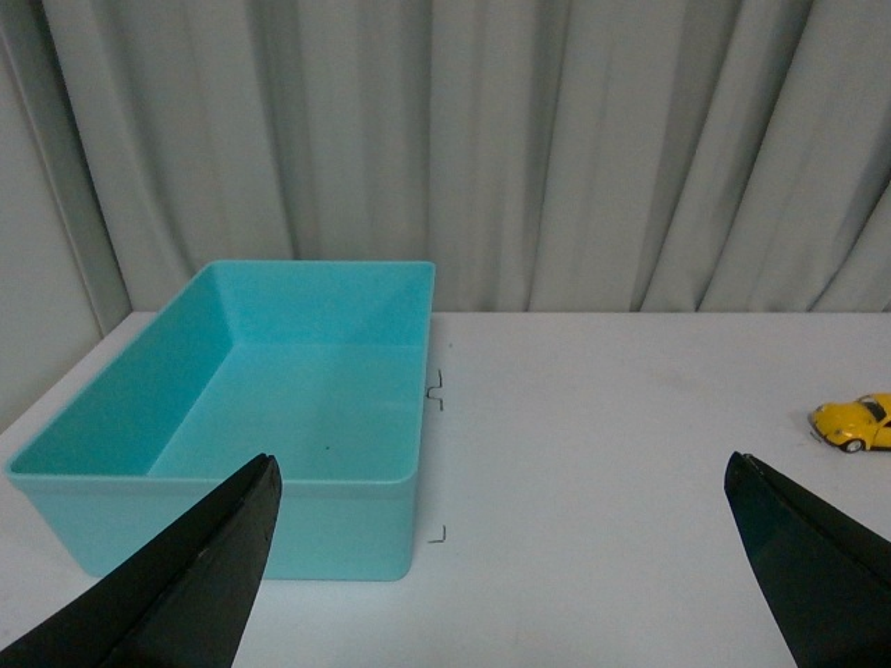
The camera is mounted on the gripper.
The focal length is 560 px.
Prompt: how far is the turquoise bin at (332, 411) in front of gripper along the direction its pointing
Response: Approx. 35.1 centimeters.

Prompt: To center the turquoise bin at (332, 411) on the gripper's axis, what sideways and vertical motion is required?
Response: It's 11.6 centimeters left and 25.4 centimeters down.

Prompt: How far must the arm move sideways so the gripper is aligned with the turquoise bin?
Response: That's 11.6 centimeters left.

